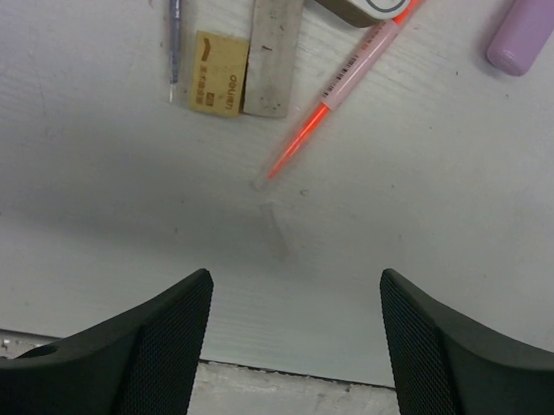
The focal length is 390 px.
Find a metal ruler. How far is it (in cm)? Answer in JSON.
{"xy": [273, 51], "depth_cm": 16.9}
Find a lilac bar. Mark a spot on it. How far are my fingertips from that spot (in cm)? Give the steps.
Where the fingertips would meet: pixel (290, 299), depth ≈ 14.8 cm
Lilac bar: pixel (532, 30), depth ≈ 18.5 cm
Ahead = object depth - fingertip depth = 18.5 - 14.8 = 3.7 cm
Right of the fingertips ≈ 11.4 cm
Down from the fingertips ≈ -12.2 cm
Distance = √(ahead² + right² + down²) = √(3.7² + 11.4² + (-12.2)²) = 17.1 cm
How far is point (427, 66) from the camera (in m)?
0.197
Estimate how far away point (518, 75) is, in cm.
19.7
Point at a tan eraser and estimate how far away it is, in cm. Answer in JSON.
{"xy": [218, 72], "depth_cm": 16.7}
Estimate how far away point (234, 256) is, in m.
0.212
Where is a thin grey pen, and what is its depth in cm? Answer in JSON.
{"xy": [174, 32], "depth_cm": 16.5}
